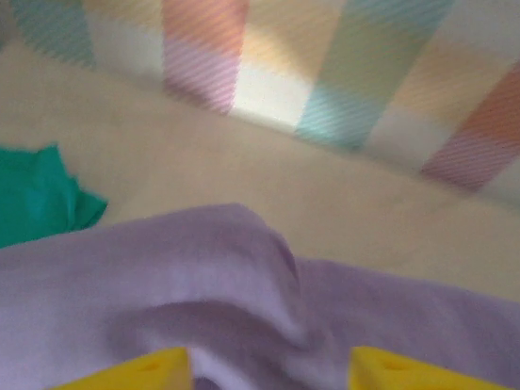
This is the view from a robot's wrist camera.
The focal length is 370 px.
What is the projected distance from the fingertips to the teal-green garment located at [25, 198] along the approach direction? Use millimeters. No need to be exact. roughly 223 mm
Horizontal alignment with the teal-green garment located at [25, 198] requires moving which way, left or right? left
